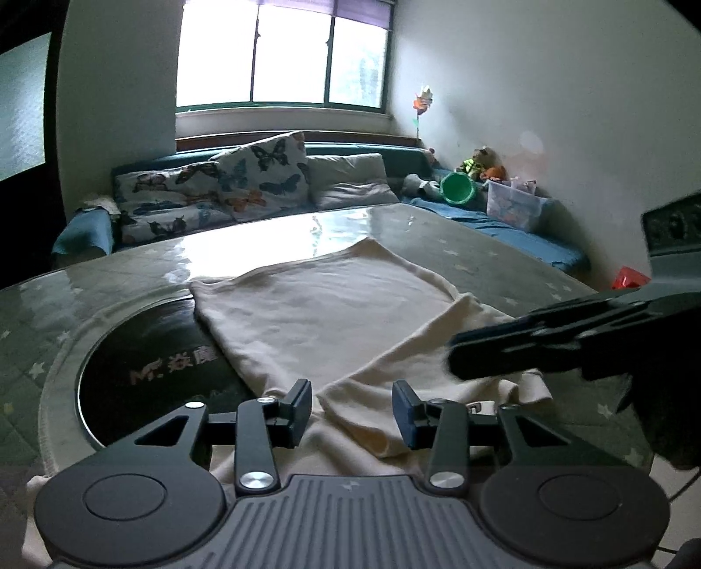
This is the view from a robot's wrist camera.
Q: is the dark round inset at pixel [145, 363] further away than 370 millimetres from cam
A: nope
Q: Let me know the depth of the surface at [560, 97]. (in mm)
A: 1417 millimetres
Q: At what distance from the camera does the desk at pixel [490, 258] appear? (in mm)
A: 535 millimetres
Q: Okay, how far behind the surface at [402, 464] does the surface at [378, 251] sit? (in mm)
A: 300 millimetres
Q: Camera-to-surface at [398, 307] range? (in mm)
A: 366 millimetres
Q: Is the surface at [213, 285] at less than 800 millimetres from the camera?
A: yep
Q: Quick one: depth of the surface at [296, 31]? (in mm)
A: 2033 millimetres
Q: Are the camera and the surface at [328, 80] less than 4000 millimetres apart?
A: yep
